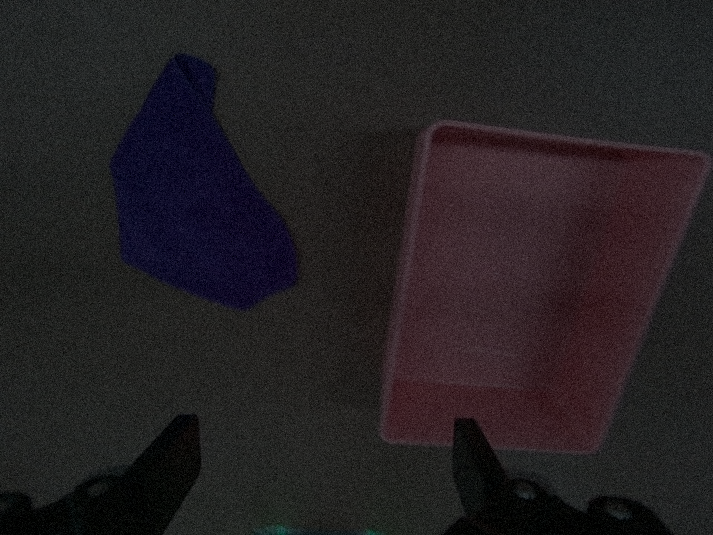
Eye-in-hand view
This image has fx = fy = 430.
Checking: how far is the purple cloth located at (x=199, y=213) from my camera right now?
approx. 45.2 centimeters
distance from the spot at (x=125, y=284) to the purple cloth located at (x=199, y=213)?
approx. 12.6 centimeters
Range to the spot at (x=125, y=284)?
approx. 48.2 centimeters
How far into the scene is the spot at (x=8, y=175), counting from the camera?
approx. 43.5 centimeters
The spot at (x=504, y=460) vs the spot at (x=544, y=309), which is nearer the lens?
the spot at (x=544, y=309)
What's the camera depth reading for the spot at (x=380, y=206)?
approx. 45.9 centimeters
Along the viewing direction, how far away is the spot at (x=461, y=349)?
approx. 52.1 centimeters
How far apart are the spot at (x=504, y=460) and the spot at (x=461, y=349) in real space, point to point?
approx. 20.1 centimeters
